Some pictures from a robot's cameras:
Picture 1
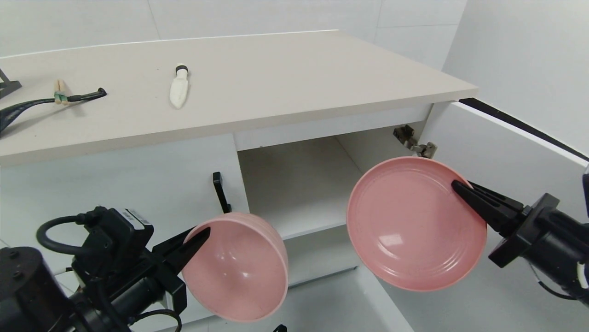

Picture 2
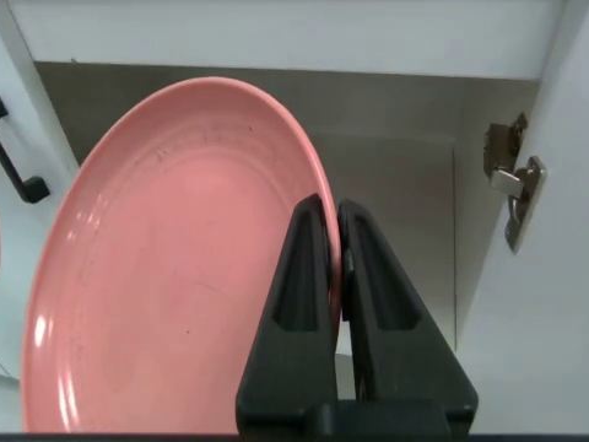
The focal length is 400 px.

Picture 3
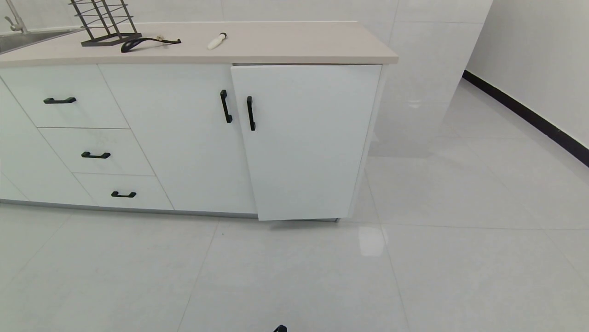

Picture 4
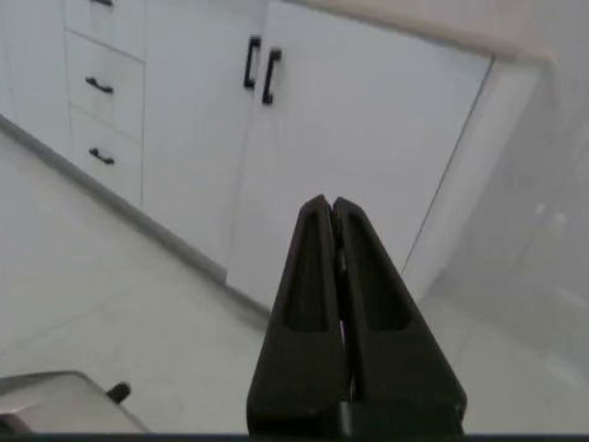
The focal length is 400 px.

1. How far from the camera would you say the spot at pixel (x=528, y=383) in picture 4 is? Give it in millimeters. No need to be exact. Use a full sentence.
The spot at pixel (x=528, y=383) in picture 4 lies at roughly 946mm from the camera.
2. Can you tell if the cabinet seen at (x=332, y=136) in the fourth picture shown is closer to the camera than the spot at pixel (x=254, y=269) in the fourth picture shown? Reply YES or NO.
YES
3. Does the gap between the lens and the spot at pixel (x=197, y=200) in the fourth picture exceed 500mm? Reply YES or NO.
YES
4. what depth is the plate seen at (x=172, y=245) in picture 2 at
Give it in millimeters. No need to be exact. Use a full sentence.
The distance from the camera to the plate seen at (x=172, y=245) in picture 2 is 172mm.
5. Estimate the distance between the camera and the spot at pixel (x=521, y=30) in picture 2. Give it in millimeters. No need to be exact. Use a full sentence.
The distance from the camera to the spot at pixel (x=521, y=30) in picture 2 is 188mm.
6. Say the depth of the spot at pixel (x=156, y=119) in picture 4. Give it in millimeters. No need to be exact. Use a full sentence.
The distance between the lens and the spot at pixel (x=156, y=119) in picture 4 is 1084mm.
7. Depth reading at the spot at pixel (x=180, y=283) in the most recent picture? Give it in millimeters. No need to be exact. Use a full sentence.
Along the camera's viewing axis, the spot at pixel (x=180, y=283) in the most recent picture is 1047mm out.
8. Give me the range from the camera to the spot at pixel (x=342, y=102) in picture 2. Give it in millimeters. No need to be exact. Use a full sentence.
The spot at pixel (x=342, y=102) in picture 2 appears at a camera distance of 730mm.
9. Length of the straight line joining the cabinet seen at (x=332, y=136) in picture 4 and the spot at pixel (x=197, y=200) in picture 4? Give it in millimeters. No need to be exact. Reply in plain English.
Straight-line distance, the cabinet seen at (x=332, y=136) in picture 4 to the spot at pixel (x=197, y=200) in picture 4: 499mm.
